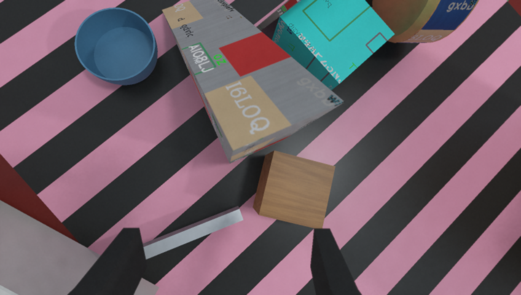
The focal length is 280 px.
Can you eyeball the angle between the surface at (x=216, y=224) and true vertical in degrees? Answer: 90
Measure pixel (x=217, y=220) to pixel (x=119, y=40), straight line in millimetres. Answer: 153
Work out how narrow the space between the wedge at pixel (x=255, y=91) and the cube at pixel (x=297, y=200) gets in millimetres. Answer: 5
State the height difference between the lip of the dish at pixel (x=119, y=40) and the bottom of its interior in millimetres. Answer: 18
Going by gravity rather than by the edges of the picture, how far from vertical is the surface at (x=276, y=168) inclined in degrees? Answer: 90
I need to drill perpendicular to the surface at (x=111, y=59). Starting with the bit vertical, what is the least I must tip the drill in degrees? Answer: 0
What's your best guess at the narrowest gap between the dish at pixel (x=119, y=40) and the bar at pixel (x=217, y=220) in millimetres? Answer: 110
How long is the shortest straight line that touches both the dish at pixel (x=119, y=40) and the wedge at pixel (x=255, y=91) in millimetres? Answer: 13
